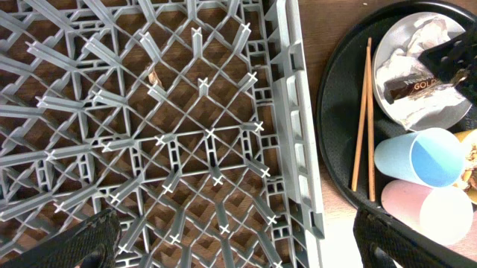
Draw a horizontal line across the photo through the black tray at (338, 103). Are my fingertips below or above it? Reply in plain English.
The fingertips appear below the black tray at (338, 103) in the photo.
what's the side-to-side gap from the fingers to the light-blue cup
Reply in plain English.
Maybe 0.257m right.
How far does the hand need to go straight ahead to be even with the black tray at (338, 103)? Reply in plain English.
Still 0.287m.
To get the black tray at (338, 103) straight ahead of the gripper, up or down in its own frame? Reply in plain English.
You'd move down.
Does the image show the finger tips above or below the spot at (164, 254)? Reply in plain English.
The finger tips appear above the spot at (164, 254) in the image.
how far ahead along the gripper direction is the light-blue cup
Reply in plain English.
Something like 0.221m.
